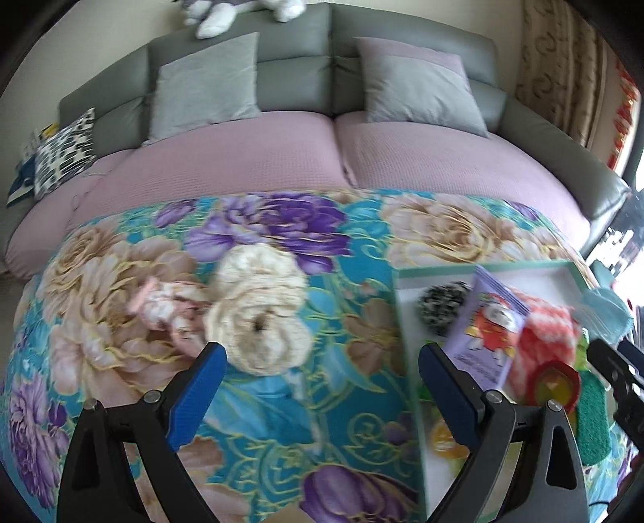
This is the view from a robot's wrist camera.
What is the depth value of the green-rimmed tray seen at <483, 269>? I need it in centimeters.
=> 16.7
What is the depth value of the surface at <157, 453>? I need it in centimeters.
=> 4.1
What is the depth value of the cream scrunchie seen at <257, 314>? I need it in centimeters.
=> 18.7
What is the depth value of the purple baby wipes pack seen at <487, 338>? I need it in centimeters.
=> 14.0
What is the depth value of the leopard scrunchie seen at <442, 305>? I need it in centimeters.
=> 18.3
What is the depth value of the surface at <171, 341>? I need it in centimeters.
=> 19.8
